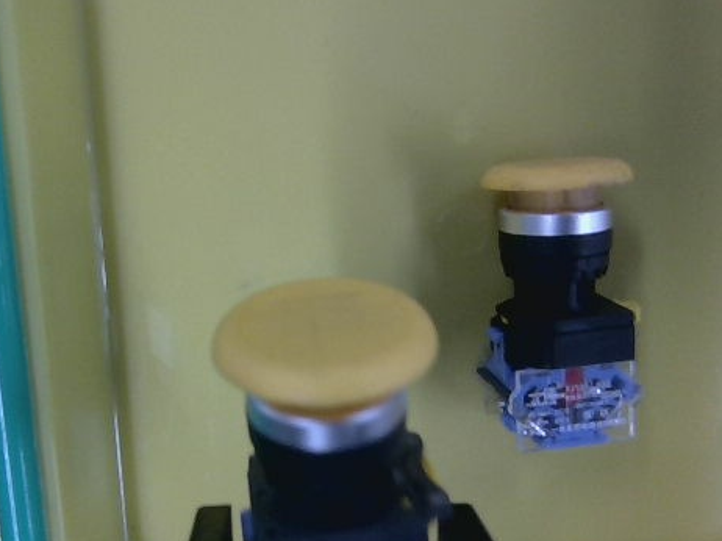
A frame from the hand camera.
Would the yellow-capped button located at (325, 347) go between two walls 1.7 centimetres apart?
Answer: nope
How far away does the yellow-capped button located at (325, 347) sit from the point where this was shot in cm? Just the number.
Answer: 13.2
